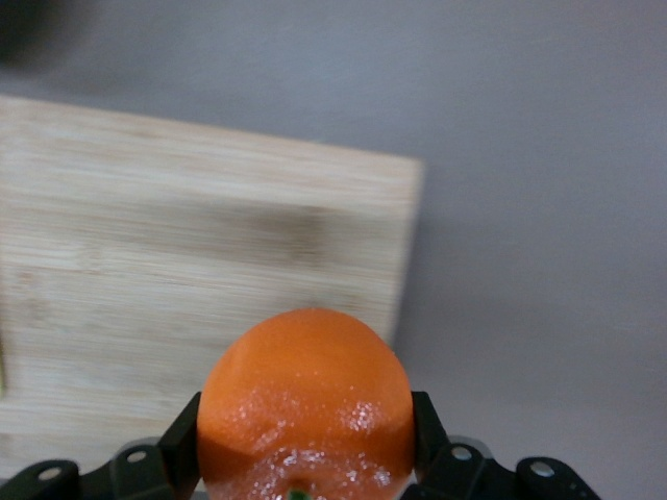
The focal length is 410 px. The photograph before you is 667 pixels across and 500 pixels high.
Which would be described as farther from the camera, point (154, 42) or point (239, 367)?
point (154, 42)

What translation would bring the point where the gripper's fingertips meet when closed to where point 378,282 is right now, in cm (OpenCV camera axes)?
(3.6, -4.5, 8.0)

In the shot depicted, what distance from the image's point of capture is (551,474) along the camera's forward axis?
0.097 meters

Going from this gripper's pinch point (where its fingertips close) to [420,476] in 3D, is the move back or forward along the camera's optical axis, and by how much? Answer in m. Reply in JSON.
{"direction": "back", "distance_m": 0.041}

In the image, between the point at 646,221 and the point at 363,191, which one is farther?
the point at 646,221

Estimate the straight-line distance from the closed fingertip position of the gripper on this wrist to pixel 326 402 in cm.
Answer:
5.9

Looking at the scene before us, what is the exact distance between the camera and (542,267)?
26.0cm

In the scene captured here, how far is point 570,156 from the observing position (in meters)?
0.243

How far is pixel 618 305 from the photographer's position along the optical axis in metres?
0.271

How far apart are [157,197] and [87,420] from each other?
15.1 centimetres

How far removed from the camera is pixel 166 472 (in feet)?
0.343

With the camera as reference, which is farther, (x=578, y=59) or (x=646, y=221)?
(x=646, y=221)

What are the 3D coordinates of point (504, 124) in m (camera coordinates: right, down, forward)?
(0.099, -0.076, 0.235)

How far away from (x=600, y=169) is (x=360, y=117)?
0.152 meters

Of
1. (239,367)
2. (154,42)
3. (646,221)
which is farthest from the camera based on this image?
(646,221)

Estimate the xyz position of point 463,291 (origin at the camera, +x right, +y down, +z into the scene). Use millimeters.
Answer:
(81, 24, 260)

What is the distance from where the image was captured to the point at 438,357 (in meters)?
0.270

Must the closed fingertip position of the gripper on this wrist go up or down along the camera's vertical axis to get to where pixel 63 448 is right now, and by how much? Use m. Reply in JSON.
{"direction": "down", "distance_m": 0.061}

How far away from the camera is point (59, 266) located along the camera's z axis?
228 mm

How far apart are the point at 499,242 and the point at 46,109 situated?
10.45 inches

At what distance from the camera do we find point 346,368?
0.386 ft

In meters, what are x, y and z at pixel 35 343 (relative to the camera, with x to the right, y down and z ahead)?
(-0.179, 0.053, 0.238)

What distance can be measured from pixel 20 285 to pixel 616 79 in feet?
1.197

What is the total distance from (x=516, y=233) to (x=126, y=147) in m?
0.233

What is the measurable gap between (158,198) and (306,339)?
146mm

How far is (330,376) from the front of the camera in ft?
0.376

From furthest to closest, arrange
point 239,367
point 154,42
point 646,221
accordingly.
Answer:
1. point 646,221
2. point 154,42
3. point 239,367
